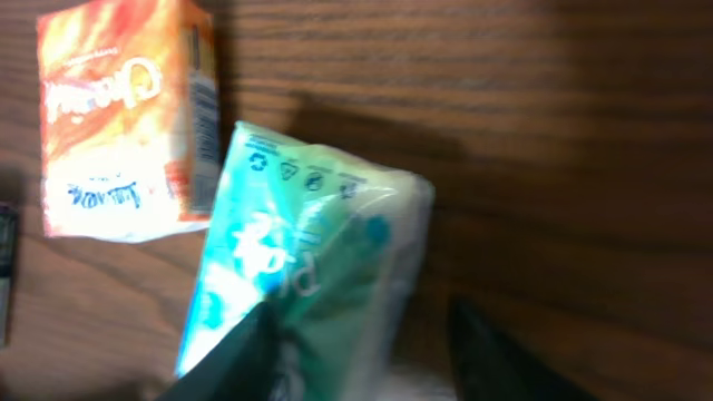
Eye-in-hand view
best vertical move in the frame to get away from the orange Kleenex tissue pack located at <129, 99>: down
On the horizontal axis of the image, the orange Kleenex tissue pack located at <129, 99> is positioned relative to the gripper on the left.
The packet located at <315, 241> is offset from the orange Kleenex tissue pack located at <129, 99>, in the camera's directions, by 5.6 centimetres right, 3.7 centimetres down and 2.7 centimetres back.
